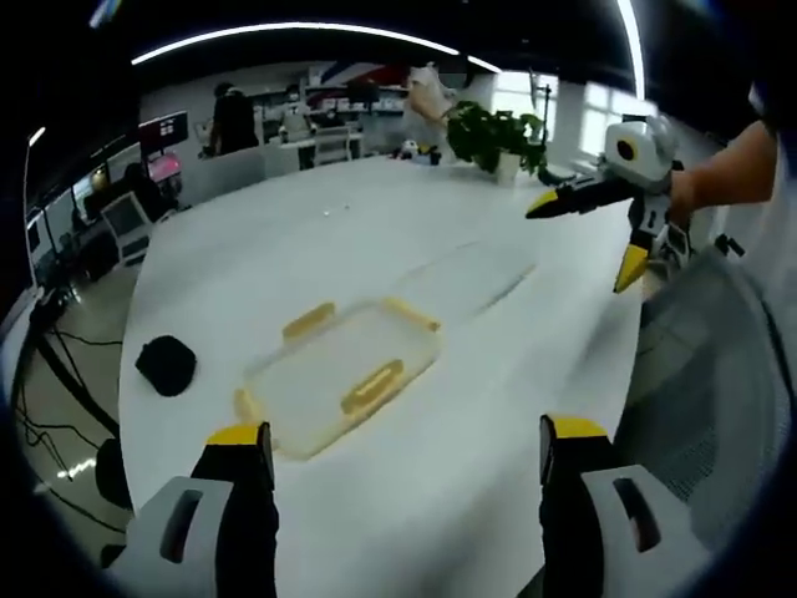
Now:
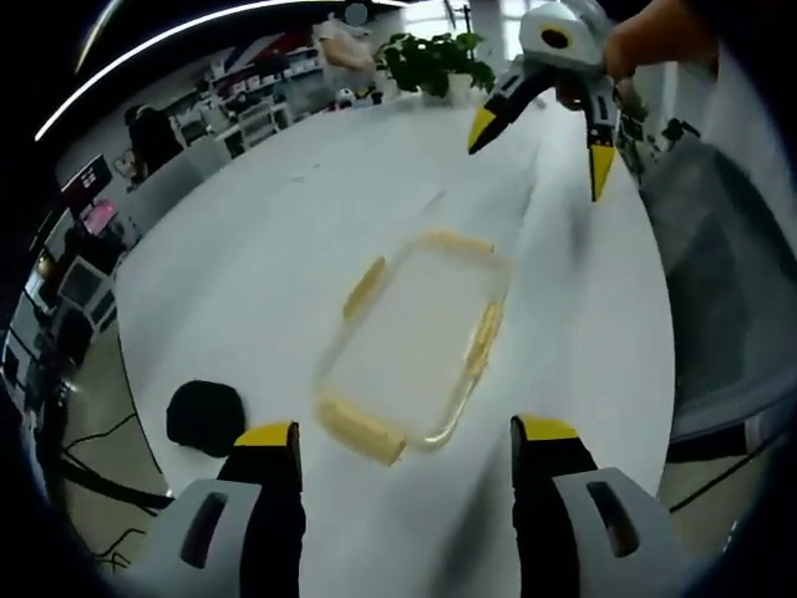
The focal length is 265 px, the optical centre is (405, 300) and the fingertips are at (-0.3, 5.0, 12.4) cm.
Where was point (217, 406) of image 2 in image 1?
[177, 361]
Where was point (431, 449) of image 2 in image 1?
[296, 458]
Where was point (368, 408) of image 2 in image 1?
[269, 408]
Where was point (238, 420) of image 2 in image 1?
[188, 377]
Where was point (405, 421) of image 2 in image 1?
[288, 430]
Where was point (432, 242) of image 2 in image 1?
[388, 306]
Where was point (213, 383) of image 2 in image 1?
[182, 343]
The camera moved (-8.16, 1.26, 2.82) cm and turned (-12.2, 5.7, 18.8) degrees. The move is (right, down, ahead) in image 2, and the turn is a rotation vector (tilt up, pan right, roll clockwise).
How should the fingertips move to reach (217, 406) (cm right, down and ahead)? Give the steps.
Same point in image 1: (177, 361)
Lens distortion: too large to triangulate
Depth by eye ~ 16.1 cm
Right of the camera ~ -15.2 cm
Down from the camera ~ 8.6 cm
From the fingertips = (right, down, depth) - fingertips = (-15.2, 8.6, 16.1) - (-0.3, 5.0, 12.4) = (-14.9, 3.6, 3.7) cm
Between the fingers? no
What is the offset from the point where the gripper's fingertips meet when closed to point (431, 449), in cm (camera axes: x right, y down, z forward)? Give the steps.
Same point in image 1: (296, 458)
Lens distortion: too large to triangulate
Depth by eye ~ 15.3 cm
Right of the camera ~ 1.7 cm
Down from the camera ~ 9.7 cm
From the fingertips = (right, down, depth) - fingertips = (1.7, 9.7, 15.3) - (-0.3, 5.0, 12.4) = (2.0, 4.7, 2.9) cm
Between the fingers? no
